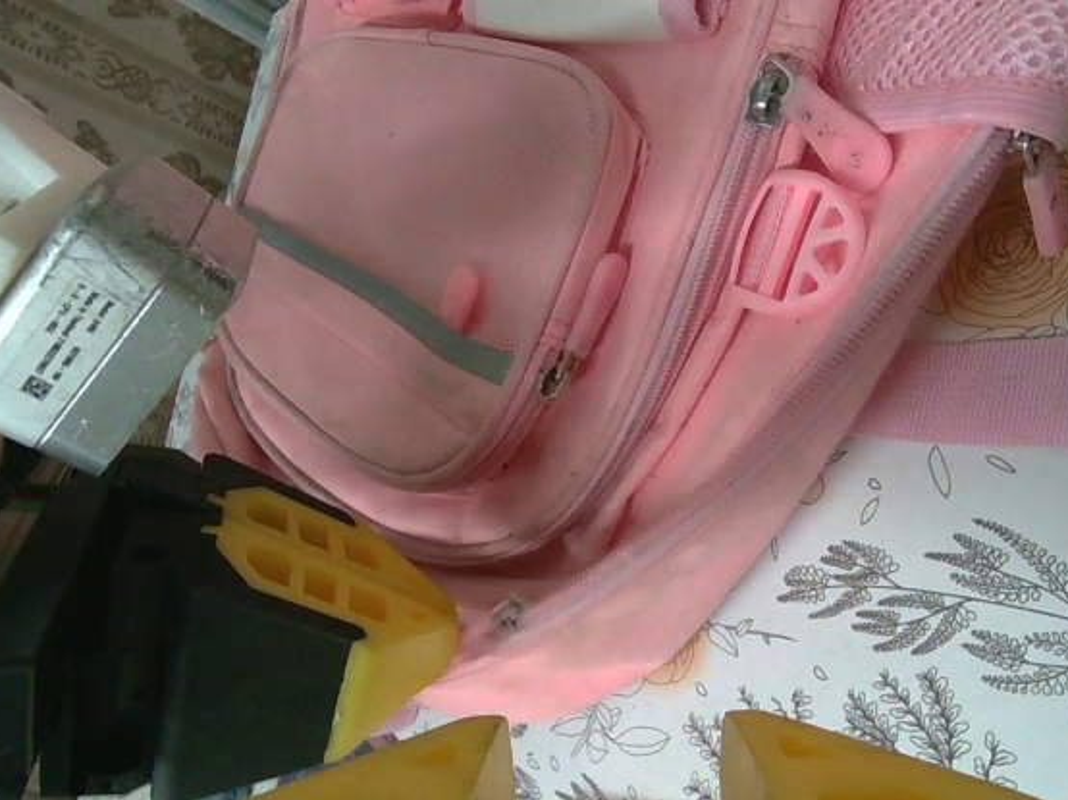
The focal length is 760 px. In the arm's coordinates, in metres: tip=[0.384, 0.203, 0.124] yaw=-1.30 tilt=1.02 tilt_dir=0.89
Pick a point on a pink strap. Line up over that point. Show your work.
Pink strap: at (1065, 396)
Going straight down, the gripper lands at: (944, 727)
Gap right in the picture ≈ 0.038 m
Gap up in the picture ≈ 0.069 m
Picture right, in the arm's axes = (cos(yaw), sin(yaw)) = (cos(-1.30), sin(-1.30)) = (0.267, -0.964)
Picture up, in the arm's axes = (-sin(yaw), cos(yaw)) = (0.964, 0.267)
Move = gap right × picture right + gap up × picture up = 0.038 × (0.267, -0.964) + 0.069 × (0.964, 0.267) = (0.077, -0.018) m
New position = tip + move = (0.384, 0.203) + (0.077, -0.018) = (0.461, 0.185) m
Length of the move = √(0.077² + (-0.018)²) = 0.079 m
Already lined up (within 0.02 m)? 0.079 ≥ 0.02, so no
